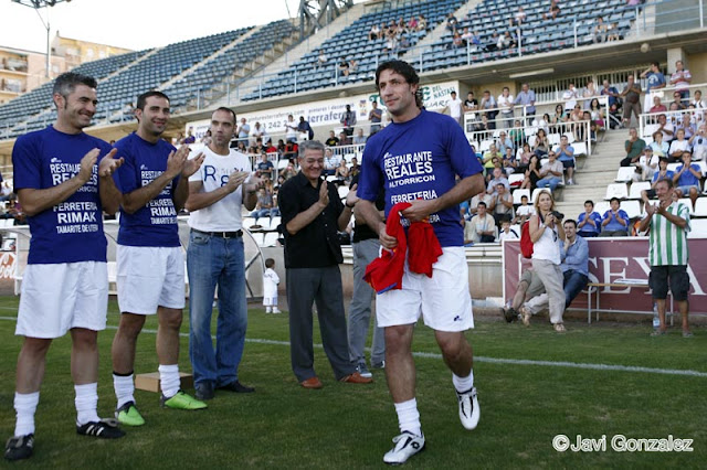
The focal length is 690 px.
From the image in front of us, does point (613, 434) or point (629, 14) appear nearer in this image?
point (613, 434)

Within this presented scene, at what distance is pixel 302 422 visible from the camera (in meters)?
4.60

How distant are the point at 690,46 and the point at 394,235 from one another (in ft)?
69.0

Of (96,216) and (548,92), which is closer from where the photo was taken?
(96,216)

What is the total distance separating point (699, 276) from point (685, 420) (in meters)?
6.49

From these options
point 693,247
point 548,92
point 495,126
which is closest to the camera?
point 693,247

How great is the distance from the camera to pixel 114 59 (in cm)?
4575

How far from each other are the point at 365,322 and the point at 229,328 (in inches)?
54.0

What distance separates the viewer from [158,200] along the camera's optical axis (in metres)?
5.00

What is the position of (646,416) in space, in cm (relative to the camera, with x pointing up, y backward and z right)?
(-118, -448, 190)

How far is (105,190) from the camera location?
4402 millimetres

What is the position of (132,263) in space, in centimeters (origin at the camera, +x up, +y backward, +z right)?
(-20, -483, -155)

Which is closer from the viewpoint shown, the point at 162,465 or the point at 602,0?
the point at 162,465

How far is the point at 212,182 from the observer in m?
5.57

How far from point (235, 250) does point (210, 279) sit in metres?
0.32

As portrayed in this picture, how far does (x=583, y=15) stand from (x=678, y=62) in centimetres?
602

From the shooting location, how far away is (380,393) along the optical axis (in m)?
5.55

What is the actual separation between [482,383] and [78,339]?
3.15 metres

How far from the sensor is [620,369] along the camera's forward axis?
6.20 m

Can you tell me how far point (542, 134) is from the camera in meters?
16.7

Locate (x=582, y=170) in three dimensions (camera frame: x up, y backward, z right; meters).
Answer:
(1.56, -16.73, 5.54)

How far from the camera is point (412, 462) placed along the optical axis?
145 inches

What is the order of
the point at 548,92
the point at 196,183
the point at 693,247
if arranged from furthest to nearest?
the point at 548,92 > the point at 693,247 > the point at 196,183
